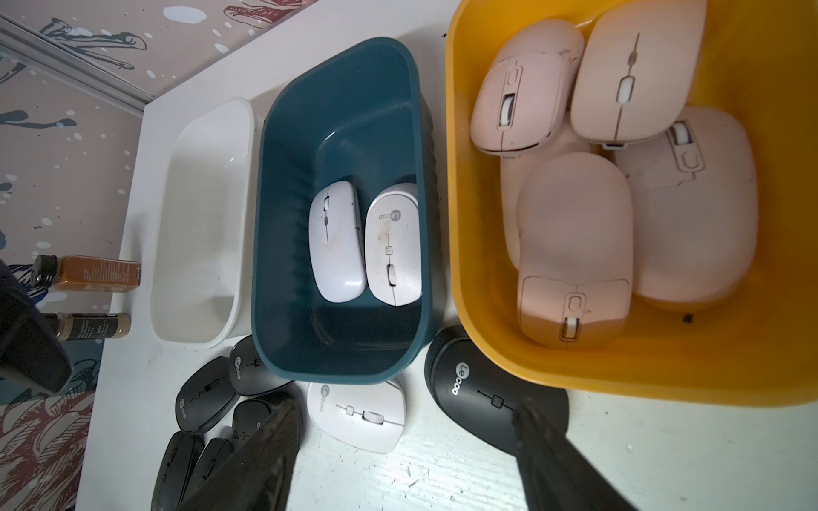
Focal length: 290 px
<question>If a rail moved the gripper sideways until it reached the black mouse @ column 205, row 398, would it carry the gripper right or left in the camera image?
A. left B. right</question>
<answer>A</answer>
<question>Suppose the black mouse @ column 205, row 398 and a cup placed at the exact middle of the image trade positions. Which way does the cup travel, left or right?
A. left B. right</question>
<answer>A</answer>
